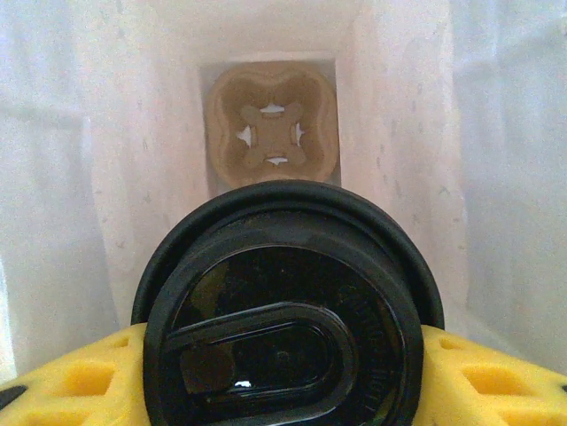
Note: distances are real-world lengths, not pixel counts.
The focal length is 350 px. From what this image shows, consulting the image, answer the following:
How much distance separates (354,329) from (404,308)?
0.01m

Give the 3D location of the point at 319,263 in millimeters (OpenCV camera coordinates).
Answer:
(7, 11, 75)

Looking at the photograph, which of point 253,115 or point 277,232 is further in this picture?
point 253,115

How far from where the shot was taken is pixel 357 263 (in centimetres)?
7.5

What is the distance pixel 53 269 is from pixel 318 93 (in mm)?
235

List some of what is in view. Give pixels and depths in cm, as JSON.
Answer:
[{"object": "brown pulp carrier", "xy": [272, 125], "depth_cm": 31.3}, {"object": "takeout coffee", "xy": [283, 345], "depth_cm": 7.9}, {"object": "white paper bag", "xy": [63, 194], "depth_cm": 9.7}]

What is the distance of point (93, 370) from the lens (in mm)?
70

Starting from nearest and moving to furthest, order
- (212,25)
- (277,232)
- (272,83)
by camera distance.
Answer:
(277,232) → (212,25) → (272,83)

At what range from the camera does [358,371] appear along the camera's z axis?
3.04 inches

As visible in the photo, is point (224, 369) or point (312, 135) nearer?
point (224, 369)

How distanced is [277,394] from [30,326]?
6.1 centimetres

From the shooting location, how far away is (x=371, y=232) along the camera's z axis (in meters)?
0.09

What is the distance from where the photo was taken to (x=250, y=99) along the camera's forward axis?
29.5cm

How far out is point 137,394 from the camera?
64 millimetres

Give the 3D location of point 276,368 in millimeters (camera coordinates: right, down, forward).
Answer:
(-2, 37, 80)

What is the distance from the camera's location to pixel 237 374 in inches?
3.15

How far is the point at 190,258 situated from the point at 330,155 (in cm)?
22.5

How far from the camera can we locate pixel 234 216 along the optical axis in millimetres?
89
